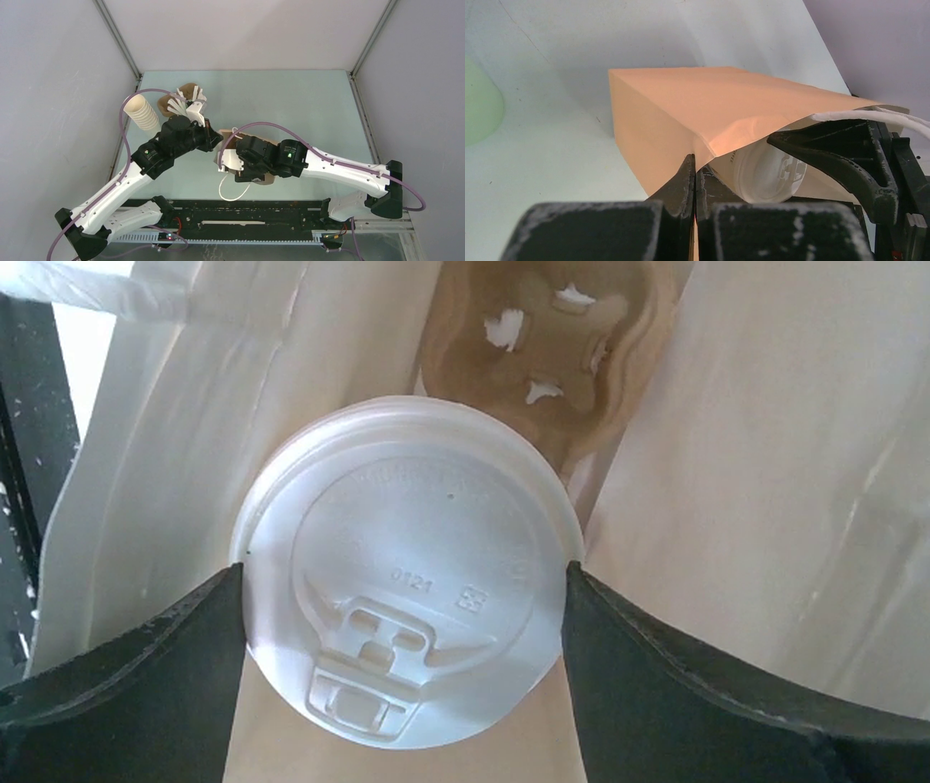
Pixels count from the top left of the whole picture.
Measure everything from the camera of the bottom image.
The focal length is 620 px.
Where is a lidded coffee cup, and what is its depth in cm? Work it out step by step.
Location: (415, 524)
Endpoints: (364, 745), (437, 399)
Size in pixels = sqrt((437 - 364)^2 + (745 - 399)^2) = 354 px
Physical size ≈ 8.4 cm
Distance from the camera = focal length * physical size / size in pixels = 620 * 8.4 / 354 = 14.7 cm
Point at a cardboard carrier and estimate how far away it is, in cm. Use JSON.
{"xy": [544, 324], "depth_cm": 23.4}
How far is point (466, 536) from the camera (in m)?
0.14
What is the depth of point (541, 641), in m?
0.15
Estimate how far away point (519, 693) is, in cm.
15.0
